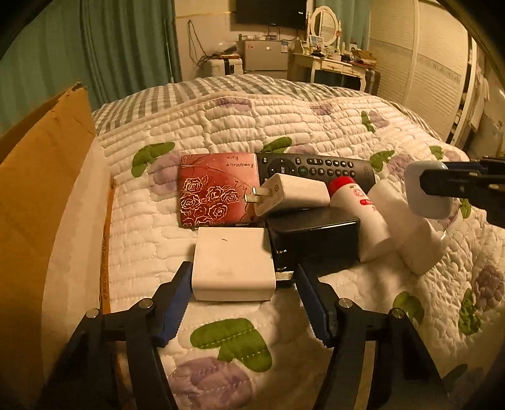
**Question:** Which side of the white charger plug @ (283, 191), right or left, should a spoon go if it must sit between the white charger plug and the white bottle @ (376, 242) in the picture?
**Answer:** Right

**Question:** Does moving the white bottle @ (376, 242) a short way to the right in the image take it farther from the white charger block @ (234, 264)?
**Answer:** Yes

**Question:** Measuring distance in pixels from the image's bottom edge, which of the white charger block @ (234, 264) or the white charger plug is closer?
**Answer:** The white charger block

